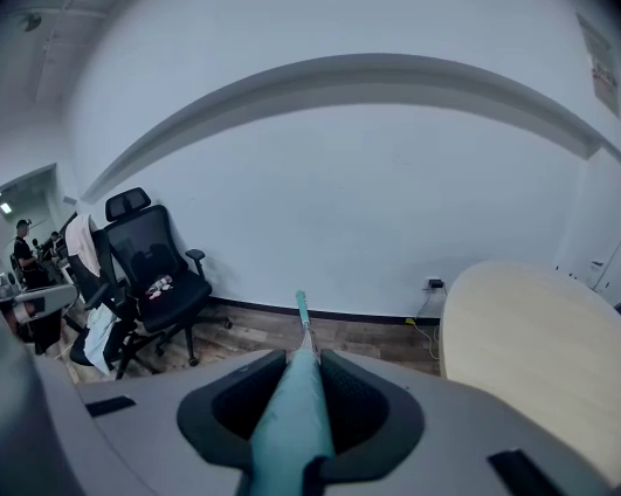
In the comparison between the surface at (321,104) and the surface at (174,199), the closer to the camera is the surface at (321,104).
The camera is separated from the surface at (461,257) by 85.0cm.
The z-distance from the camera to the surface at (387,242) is 92.4cm.
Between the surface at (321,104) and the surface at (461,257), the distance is 109.9cm.
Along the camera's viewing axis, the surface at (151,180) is 106.3cm out.
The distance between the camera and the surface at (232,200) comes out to 101.1cm.
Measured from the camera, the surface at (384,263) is 98.7cm away.
